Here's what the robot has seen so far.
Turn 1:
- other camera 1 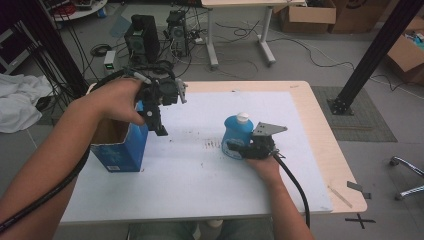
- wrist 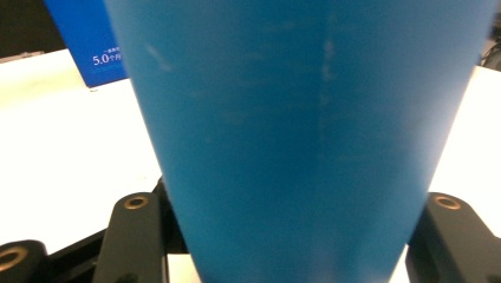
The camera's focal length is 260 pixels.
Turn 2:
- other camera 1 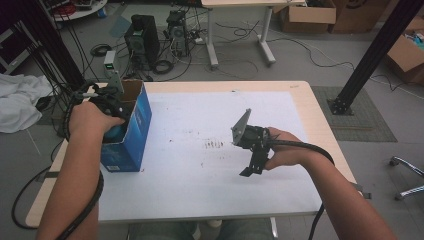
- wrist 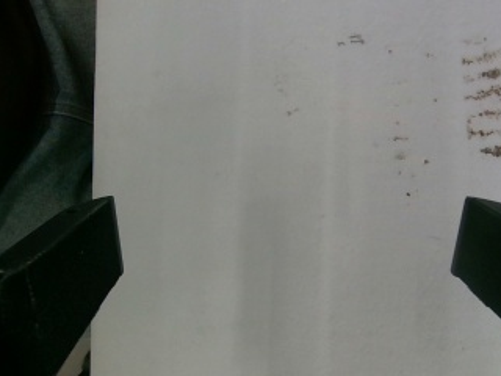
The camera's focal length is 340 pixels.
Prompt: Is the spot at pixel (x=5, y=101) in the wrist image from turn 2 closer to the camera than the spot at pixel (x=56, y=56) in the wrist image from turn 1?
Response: Yep.

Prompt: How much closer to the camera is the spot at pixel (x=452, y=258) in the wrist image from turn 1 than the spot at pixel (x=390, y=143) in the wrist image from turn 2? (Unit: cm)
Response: 14.0

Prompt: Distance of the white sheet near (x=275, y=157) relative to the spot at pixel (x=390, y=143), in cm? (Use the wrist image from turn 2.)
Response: 6.6

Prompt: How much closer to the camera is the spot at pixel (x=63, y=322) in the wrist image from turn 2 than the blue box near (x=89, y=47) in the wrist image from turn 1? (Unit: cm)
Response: 22.4

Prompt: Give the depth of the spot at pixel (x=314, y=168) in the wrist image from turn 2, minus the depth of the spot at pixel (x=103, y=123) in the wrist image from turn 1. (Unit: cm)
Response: -5.3

